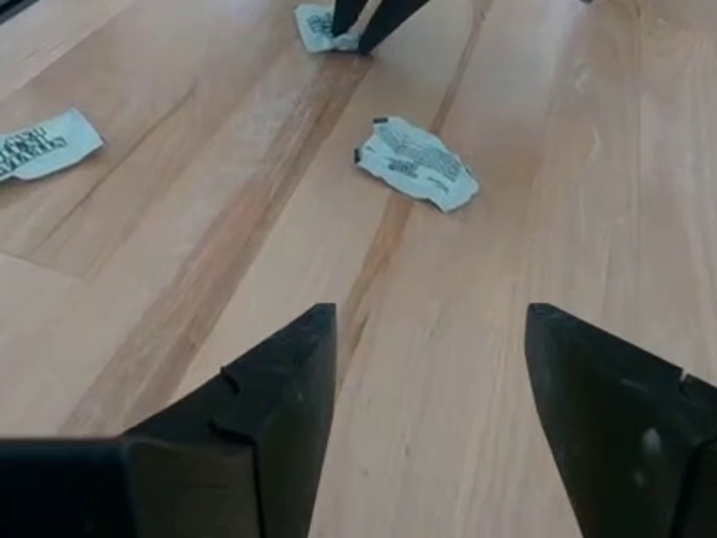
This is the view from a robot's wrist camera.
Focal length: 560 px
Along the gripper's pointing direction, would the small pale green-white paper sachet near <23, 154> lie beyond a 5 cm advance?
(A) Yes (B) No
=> A
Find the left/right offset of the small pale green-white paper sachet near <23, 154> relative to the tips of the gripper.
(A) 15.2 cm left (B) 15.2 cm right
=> A
